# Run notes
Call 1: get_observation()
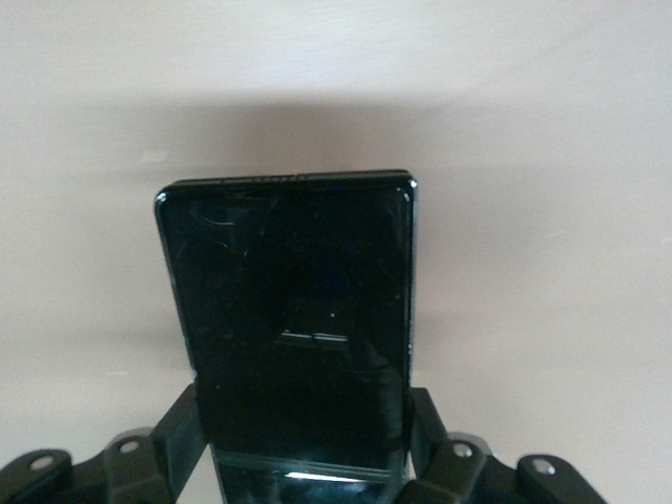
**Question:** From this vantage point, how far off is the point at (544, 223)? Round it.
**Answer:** 7 inches or so.

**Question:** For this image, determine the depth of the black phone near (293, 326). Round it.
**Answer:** The black phone near (293, 326) sits about 5 inches away.

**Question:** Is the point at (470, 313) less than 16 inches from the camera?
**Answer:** yes

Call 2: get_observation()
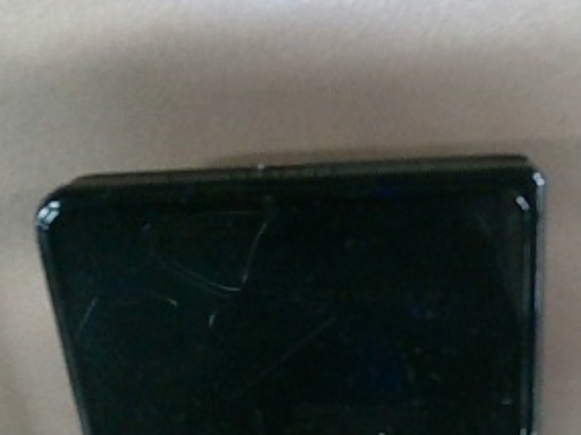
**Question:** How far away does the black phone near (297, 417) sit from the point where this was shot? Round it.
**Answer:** Approximately 5 inches.

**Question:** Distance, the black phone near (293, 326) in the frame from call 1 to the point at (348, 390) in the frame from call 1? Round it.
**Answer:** It comes to 1 inch.

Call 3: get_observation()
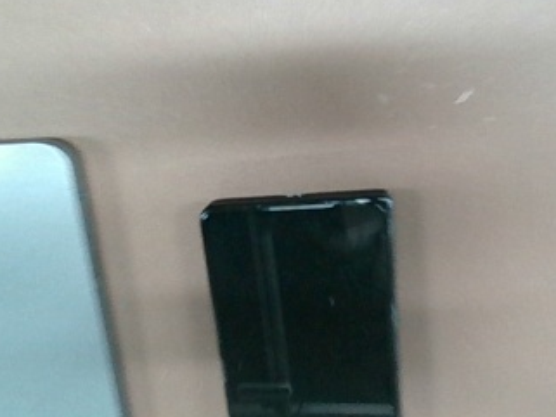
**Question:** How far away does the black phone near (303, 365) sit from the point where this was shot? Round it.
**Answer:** Roughly 10 inches.

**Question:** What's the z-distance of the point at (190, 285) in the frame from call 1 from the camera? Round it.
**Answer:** Approximately 5 inches.

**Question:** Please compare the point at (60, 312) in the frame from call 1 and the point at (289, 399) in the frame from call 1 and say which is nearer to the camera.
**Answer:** The point at (289, 399) in the frame from call 1 is closer to the camera.

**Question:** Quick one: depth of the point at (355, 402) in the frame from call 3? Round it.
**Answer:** The point at (355, 402) in the frame from call 3 sits about 10 inches away.

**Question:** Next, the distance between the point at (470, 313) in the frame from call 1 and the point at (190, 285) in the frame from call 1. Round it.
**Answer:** That's roughly 5 inches.

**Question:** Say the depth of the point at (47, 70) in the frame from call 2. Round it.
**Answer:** The camera is 5 inches from the point at (47, 70) in the frame from call 2.

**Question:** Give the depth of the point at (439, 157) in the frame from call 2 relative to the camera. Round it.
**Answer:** 5 inches.

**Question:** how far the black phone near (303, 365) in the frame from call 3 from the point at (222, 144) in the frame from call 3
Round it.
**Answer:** Around 4 inches.

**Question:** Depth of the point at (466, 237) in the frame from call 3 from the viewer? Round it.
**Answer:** Its depth is about 10 inches.

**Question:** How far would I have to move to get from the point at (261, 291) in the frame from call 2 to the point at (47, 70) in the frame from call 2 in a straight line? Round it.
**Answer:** The distance is about 2 inches.

